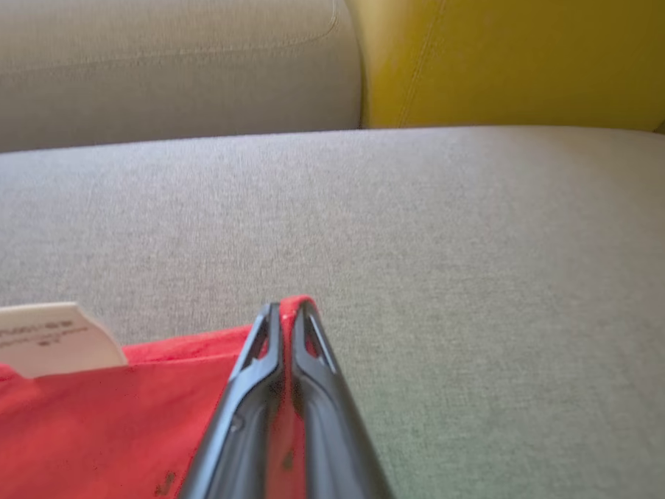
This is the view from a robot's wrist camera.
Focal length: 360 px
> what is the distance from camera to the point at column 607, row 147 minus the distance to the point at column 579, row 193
3.7 cm
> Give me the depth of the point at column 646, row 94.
37.9 cm
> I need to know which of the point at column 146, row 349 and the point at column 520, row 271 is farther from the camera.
the point at column 520, row 271
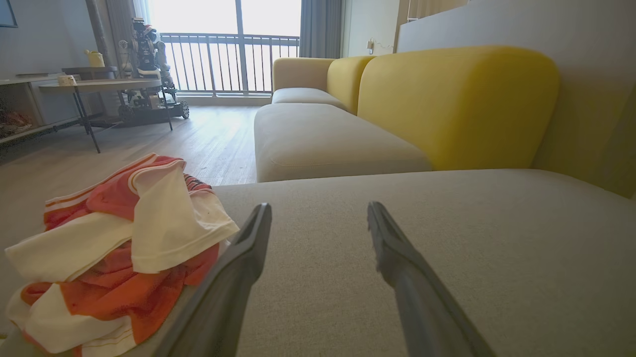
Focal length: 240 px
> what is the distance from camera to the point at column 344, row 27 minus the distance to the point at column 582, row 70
257.5 cm
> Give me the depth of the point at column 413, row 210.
39.8 cm
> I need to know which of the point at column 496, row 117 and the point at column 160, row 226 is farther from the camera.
the point at column 496, row 117
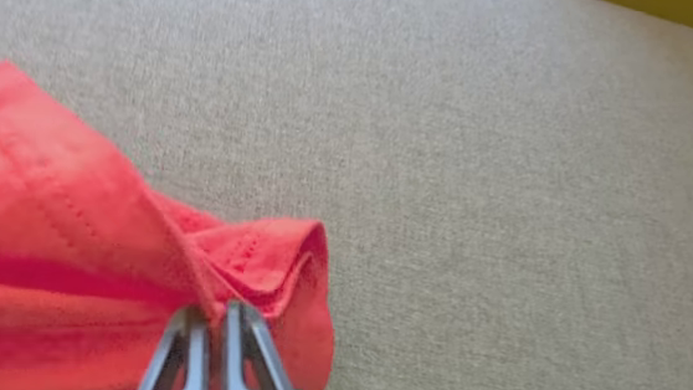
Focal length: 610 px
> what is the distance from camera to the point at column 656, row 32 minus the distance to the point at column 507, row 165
9.7 cm
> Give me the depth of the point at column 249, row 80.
25.0 cm
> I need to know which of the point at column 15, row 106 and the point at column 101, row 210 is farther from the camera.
the point at column 15, row 106
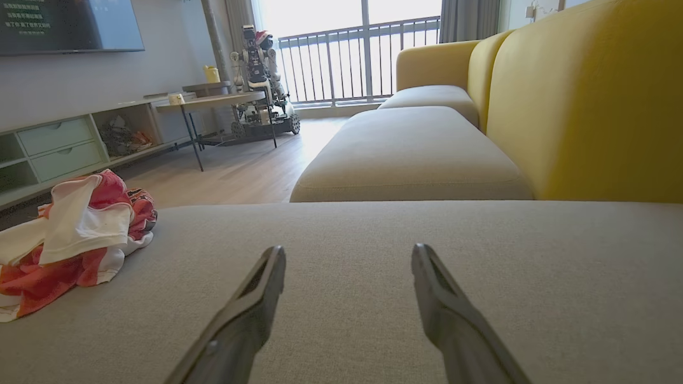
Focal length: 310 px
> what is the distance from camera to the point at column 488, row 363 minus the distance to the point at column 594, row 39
-48.1 cm
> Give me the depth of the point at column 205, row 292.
33.8 cm
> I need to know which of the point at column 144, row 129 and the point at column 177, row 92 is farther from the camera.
the point at column 177, row 92
